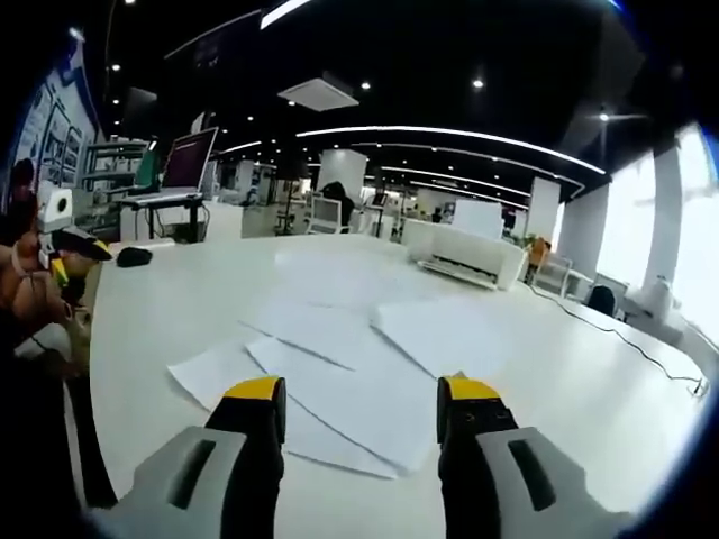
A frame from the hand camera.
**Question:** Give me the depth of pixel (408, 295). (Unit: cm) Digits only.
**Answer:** 48

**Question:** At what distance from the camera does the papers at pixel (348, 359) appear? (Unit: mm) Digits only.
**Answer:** 254

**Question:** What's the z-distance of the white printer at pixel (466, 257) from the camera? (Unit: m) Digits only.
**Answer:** 0.74

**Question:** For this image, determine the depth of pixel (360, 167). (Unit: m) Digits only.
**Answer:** 5.19

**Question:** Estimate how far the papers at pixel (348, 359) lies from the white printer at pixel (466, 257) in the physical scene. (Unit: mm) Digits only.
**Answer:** 625

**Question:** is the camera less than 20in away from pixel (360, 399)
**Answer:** Yes.

